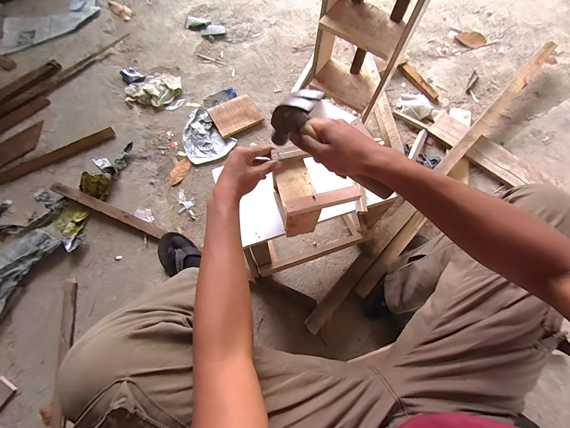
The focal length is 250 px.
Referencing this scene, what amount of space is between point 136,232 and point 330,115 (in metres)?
0.847

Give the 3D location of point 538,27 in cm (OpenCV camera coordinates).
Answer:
(119.5, -87.8, 117.3)

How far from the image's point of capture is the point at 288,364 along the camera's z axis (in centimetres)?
38.2

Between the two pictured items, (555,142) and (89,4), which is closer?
(555,142)

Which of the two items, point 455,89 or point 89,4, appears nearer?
point 455,89

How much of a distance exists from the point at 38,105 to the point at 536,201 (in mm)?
1553

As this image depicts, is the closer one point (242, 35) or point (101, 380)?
point (101, 380)

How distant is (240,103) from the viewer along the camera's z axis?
39.45 inches

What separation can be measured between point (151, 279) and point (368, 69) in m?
1.118

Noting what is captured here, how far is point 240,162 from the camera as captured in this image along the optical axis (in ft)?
1.388

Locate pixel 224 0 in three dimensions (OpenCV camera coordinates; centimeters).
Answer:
(-30.5, -107.5, 125.4)

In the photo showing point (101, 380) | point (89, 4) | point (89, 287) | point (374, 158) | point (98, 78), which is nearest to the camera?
point (101, 380)

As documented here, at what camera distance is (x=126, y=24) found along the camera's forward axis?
1.177 meters

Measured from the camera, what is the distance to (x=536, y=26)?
1.178 metres

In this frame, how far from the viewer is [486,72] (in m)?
1.076

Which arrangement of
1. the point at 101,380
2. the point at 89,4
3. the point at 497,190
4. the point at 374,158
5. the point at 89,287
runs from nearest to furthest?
the point at 101,380, the point at 374,158, the point at 89,287, the point at 497,190, the point at 89,4

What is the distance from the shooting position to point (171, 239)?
0.740 metres

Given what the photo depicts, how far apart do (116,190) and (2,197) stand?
0.387 metres

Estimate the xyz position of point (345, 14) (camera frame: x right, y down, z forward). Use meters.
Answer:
(0.156, -0.513, 0.643)

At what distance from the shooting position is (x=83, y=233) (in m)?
0.785

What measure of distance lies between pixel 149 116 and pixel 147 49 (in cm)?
39.8

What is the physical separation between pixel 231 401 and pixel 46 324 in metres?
0.776

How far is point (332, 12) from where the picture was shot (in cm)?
64.8
